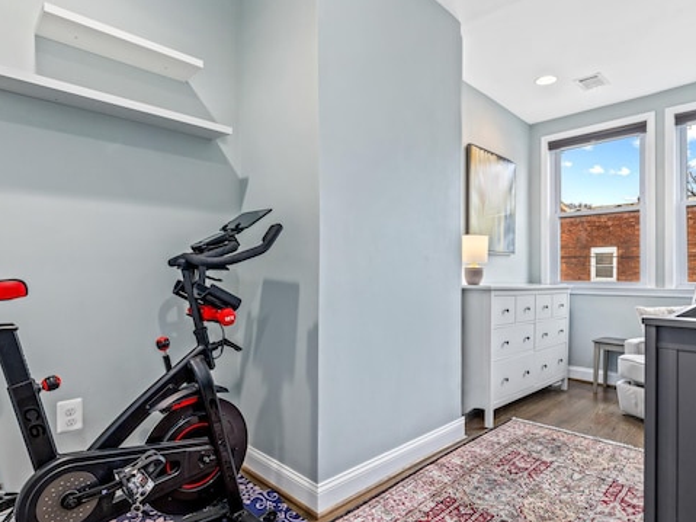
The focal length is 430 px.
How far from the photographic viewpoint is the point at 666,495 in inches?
46.1

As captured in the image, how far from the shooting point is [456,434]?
258 cm

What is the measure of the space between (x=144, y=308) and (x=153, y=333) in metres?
0.12

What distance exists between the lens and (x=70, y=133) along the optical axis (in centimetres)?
171

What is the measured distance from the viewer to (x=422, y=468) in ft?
7.18

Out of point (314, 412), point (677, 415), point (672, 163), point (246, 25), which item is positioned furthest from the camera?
point (672, 163)

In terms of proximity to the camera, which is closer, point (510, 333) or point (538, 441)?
point (538, 441)

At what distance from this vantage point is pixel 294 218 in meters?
1.95

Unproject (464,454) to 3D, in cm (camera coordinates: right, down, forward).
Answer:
(63, 106, 237)

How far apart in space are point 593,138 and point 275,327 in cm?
373

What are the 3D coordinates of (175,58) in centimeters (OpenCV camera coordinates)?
(-74, -86, 185)

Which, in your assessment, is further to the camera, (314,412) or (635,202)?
(635,202)

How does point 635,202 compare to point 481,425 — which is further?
point 635,202

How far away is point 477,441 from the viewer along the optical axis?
257cm

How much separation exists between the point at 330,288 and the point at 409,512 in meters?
0.98

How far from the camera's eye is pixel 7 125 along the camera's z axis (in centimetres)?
157

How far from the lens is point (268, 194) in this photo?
2.10 metres

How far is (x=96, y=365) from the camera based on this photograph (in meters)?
1.76

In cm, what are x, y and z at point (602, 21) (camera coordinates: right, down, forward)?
(159, -150, 281)

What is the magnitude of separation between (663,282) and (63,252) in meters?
4.33

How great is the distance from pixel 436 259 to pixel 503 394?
3.83ft

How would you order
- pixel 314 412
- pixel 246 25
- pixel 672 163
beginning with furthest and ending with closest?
pixel 672 163
pixel 246 25
pixel 314 412

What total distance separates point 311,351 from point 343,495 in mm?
652
